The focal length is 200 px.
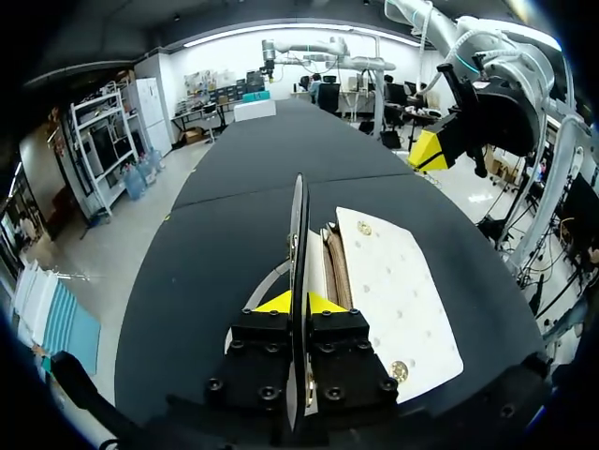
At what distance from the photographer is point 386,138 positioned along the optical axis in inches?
69.23

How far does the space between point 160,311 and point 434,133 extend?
42.1cm

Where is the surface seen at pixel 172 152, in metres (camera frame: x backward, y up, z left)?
(-3.902, 1.724, 3.091)

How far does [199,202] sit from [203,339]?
341 mm

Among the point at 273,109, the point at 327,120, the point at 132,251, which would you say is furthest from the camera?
the point at 132,251

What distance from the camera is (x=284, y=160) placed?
1.934 feet

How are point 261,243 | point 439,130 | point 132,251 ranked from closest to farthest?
point 439,130
point 261,243
point 132,251

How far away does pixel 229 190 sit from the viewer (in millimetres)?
476

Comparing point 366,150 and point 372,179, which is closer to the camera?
point 372,179

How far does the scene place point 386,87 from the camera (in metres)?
1.87

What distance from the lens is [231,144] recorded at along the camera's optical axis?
31.35 inches

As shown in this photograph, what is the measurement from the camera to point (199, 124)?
4298 mm

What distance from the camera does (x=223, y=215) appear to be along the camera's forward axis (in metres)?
0.40

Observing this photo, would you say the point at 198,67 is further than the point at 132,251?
Yes

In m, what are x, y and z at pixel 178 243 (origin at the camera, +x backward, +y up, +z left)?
(-0.342, -0.040, 0.241)

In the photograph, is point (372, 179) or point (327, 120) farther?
point (327, 120)

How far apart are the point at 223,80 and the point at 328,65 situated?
3710 mm

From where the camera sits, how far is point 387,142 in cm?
175.9

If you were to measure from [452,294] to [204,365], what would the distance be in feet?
1.15

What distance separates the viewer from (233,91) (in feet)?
12.77

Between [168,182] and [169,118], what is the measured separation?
2.56m

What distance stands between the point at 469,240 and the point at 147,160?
376.3cm

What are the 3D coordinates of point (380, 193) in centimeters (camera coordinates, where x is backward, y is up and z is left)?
(-42.0, 6.7, -18.4)
